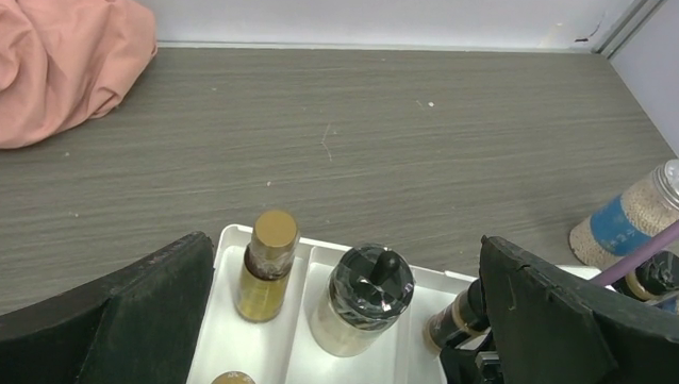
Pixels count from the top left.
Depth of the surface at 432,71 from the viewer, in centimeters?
It's about 66.6 cm away.

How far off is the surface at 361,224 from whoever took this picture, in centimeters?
Around 50.1 cm.

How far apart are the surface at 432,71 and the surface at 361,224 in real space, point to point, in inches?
Roughly 11.4 in.

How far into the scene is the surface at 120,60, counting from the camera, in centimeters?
It's 47.9 cm away.

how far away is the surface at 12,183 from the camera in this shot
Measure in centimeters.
Depth: 43.9 cm.

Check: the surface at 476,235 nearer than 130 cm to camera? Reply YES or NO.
YES.

